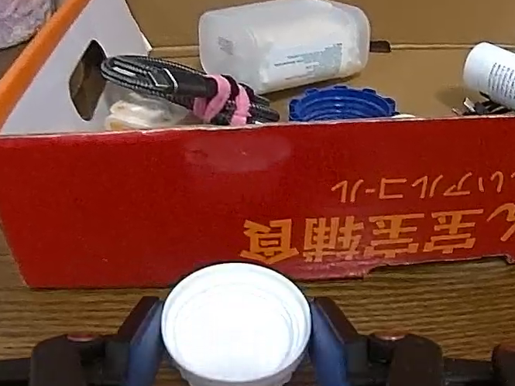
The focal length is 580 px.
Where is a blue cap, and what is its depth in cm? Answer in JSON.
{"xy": [334, 101], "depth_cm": 29.1}
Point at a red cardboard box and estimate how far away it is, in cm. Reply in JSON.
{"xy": [93, 206], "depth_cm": 19.2}
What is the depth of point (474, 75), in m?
0.290
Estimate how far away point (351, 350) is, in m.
0.110
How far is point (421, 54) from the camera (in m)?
0.394
